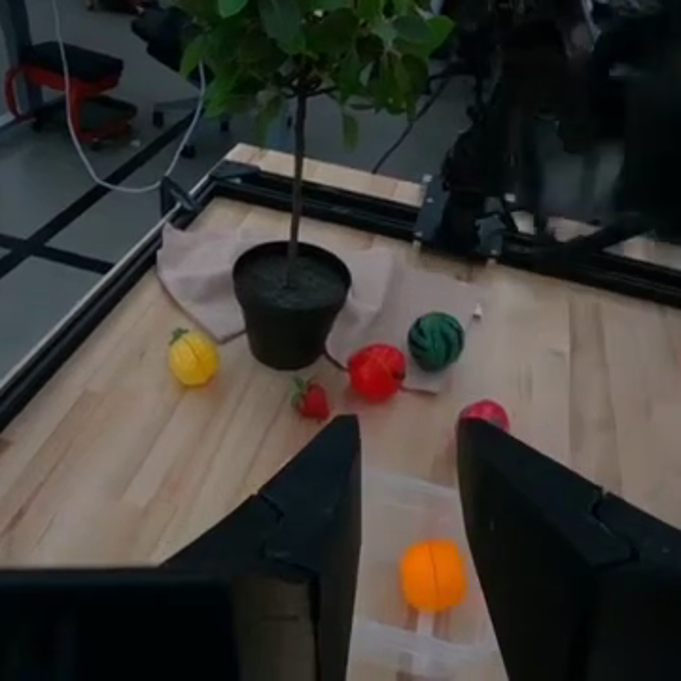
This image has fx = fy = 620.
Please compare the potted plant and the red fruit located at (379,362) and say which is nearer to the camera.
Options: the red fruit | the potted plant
the potted plant

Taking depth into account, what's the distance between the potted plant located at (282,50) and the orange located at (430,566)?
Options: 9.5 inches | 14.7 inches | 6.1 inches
14.7 inches

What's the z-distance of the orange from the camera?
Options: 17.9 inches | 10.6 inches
17.9 inches

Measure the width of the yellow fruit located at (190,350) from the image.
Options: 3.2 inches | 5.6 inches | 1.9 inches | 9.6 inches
1.9 inches

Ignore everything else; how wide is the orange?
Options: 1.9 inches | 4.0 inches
1.9 inches

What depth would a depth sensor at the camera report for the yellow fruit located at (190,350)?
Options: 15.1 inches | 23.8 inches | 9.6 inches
23.8 inches

